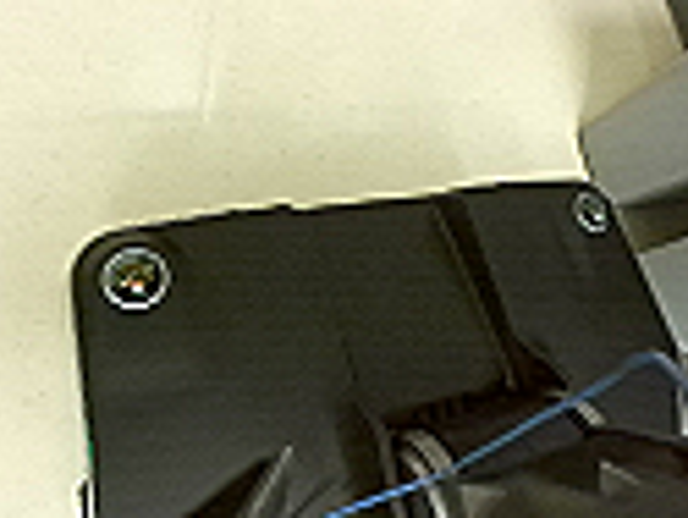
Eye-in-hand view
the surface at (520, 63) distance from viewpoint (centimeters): 106.2
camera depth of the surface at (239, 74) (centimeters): 84.0
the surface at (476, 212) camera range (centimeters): 57.4
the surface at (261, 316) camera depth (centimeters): 46.4
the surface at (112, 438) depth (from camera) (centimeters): 40.9
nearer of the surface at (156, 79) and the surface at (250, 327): surface at (250, 327)
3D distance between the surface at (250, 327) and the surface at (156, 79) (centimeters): 52.2
